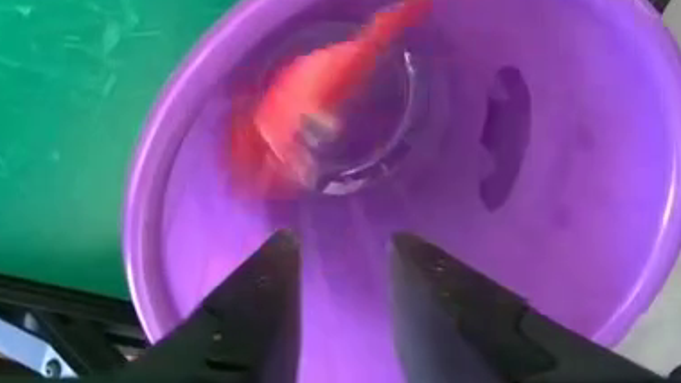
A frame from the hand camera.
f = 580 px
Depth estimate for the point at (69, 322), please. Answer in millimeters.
About 283 mm from the camera.
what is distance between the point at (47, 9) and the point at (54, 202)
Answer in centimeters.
~9.3 cm
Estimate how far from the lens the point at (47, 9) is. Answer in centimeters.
About 23.5 cm from the camera.
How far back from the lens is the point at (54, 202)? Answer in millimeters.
It's 274 mm away.
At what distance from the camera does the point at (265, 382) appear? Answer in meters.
Somewhere near 0.063 m.
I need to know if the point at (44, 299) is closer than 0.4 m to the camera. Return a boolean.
True
